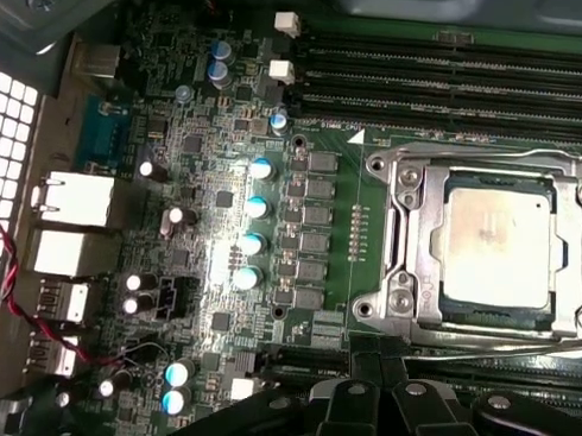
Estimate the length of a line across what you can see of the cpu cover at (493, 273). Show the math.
True size ~ 7.6 cm
Edges: (488, 353), (501, 150)
Size in pixels = sqrt((501 - 488)**2 + (353 - 150)**2) = 203 px
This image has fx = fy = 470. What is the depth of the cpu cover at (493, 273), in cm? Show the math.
Depth = focal length * true size / size in pixels = 470 * 7.6 / 203 = 17.6 cm
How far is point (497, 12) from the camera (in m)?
0.19
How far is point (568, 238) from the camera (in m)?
0.17
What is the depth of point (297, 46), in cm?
18.3
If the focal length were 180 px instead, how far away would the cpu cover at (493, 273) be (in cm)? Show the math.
Depth = focal length * true size / size in pixels = 180 * 7.6 / 203 = 6.7 cm
